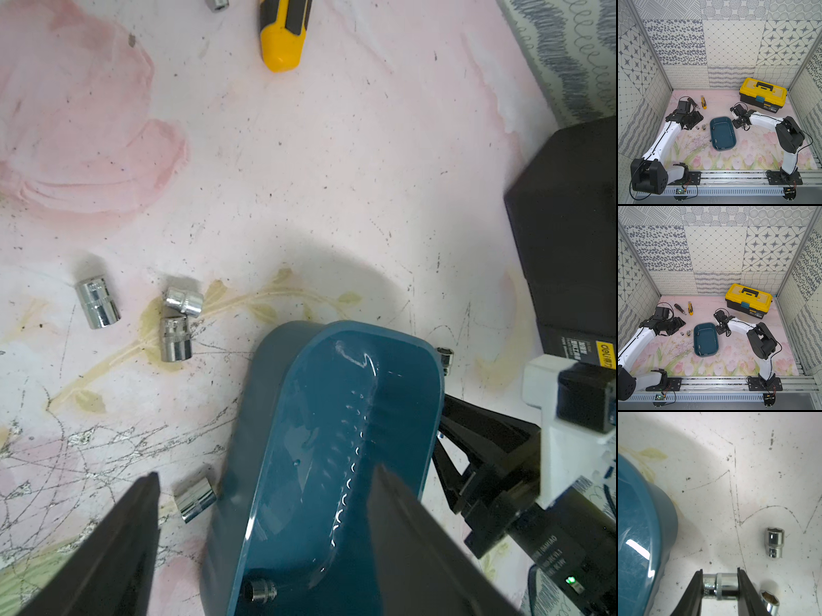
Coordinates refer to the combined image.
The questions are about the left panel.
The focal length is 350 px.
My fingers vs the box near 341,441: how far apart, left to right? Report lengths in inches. right 3
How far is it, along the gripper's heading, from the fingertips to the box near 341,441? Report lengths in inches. 7
